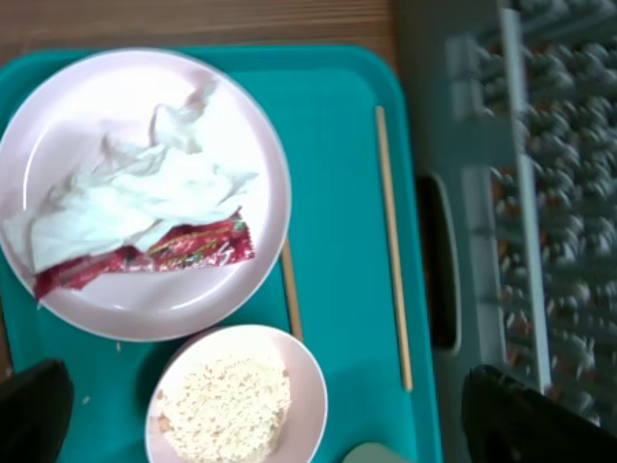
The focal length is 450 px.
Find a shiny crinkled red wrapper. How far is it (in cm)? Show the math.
Position in the image: (215, 245)
Edges: (35, 279), (250, 236)
Span in pixels = √((250 − 35)² + (279 − 236)²) = 219 px
Actual span ≈ 13.4 cm
Distance = focal length × actual span ÷ span in pixels = 450 × 13.4 ÷ 219 = 27.5 cm
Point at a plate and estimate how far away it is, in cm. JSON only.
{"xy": [101, 95], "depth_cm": 28.1}
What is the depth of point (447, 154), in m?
0.343
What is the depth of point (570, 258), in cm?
44.0
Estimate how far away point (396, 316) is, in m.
0.377
